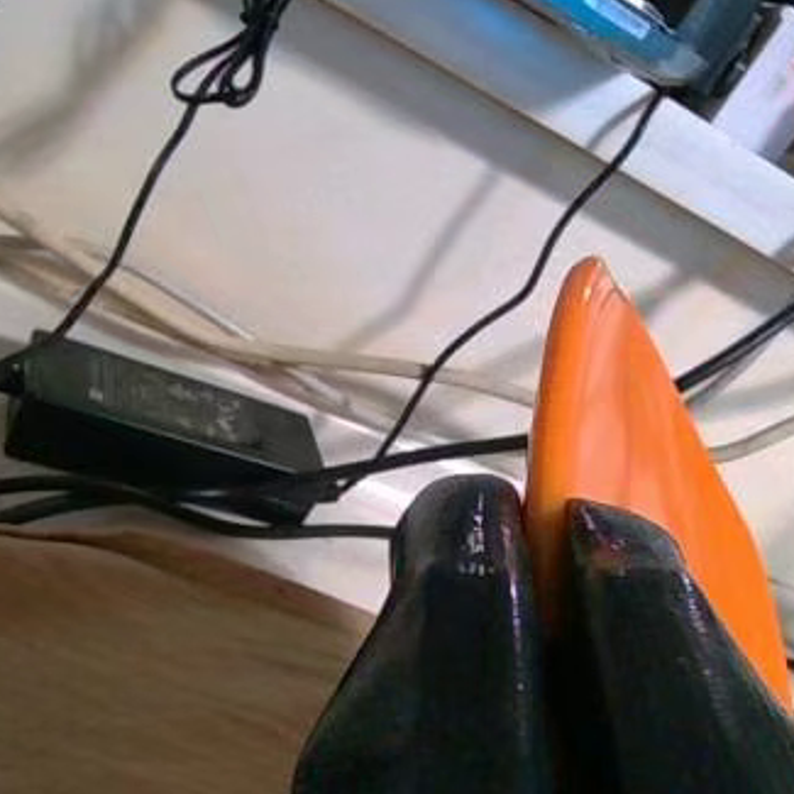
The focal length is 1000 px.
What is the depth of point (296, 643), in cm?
38.9
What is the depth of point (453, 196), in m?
0.457
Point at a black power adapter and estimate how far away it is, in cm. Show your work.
Position in the image: (106, 416)
Opposite edges: (14, 392), (317, 468)
Size in pixels = sqrt((317 - 14)^2 + (468 - 392)^2) = 312 px
Physical size: about 13.1 cm
Depth = focal length * physical size / size in pixels = 1000 * 13.1 / 312 = 42.0 cm
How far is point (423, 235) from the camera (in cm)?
46.1
